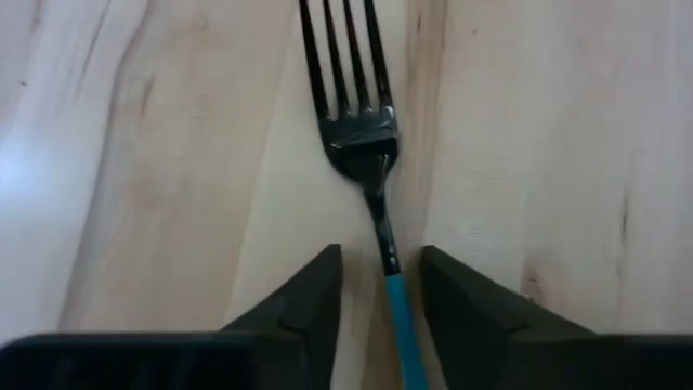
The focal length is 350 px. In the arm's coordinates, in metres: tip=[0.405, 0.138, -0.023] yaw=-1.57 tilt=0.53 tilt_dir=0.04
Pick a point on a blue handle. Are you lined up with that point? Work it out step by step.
Blue handle: at (400, 319)
Where the gripper would land: (382, 259)
Error right in the picture ≈ 0.003 m
Error up in the picture ≈ -0.015 m
Picture right, in the arm's axes = (cos(yaw), sin(yaw)) = (cos(-1.57), sin(-1.57)) = (0.001, -1.000)
Picture up, in the arm's axes = (-sin(yaw), cos(yaw)) = (1.000, 0.001)
Move = error right · picture right + error up · picture up = 0.003 · (0.001, -1.000) + (-0.015) · (1.000, 0.001) = (-0.015, -0.003) m
New position = tip + move = (0.405, 0.138) + (-0.015, -0.003) = (0.390, 0.135) m
Length of the move = √((-0.015)² + (-0.003)²) = 0.015 m
Lined up (within 0.02 m)? 0.015 < 0.02, so yes
